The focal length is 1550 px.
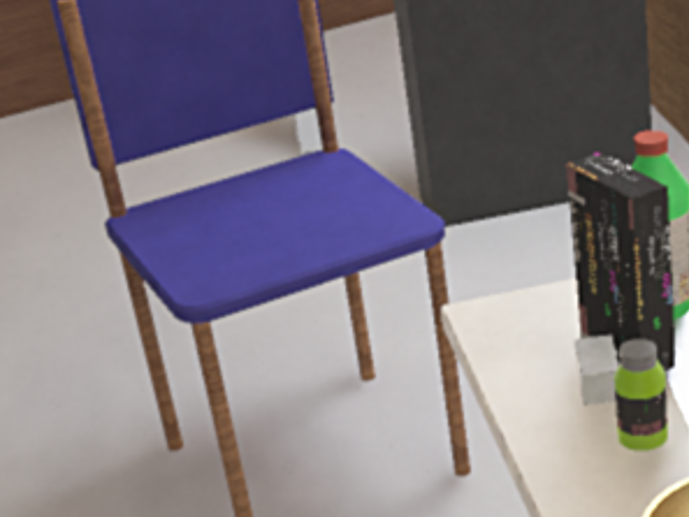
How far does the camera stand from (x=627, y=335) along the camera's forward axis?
134.9 centimetres

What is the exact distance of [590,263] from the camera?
4.492ft

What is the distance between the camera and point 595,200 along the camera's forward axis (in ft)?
4.36

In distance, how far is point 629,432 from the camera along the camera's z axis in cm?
125.7

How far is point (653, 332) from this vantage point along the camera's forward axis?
1.33 m

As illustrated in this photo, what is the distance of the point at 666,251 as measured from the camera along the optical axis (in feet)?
4.30

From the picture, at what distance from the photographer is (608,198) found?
130.5 cm

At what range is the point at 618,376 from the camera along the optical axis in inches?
49.11

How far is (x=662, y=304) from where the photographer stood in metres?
1.33
